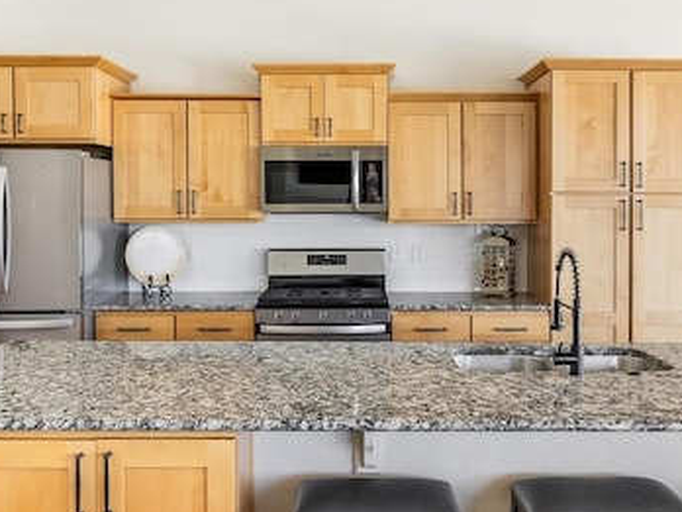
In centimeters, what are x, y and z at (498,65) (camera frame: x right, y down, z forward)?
(89, -107, 504)

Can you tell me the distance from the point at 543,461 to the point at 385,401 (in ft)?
1.85

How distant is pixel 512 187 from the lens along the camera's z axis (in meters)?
4.65

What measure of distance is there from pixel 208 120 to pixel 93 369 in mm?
2371

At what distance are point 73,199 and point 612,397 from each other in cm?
298

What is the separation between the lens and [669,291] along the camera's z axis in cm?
438

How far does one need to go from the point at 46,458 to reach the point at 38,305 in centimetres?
246

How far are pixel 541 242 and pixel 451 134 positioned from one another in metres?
0.73

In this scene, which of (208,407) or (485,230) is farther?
(485,230)

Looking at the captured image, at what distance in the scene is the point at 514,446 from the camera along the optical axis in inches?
91.7

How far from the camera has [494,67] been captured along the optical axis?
198 inches

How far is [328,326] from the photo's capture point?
439cm

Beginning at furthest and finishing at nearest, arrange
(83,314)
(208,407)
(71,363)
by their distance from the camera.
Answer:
(83,314)
(71,363)
(208,407)

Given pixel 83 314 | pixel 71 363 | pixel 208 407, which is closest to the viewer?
pixel 208 407

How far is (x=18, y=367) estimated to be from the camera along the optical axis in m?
2.58

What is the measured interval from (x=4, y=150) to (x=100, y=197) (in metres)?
0.50

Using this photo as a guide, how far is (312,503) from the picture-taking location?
2051 mm

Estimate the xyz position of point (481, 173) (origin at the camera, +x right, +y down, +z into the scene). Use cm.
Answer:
(74, -43, 466)

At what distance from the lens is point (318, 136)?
456cm

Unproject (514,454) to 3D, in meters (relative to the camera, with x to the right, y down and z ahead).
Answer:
(0.46, 0.53, 2.33)

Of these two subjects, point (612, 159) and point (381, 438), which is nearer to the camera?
point (381, 438)

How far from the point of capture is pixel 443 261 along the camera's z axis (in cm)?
505

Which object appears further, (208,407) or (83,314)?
(83,314)
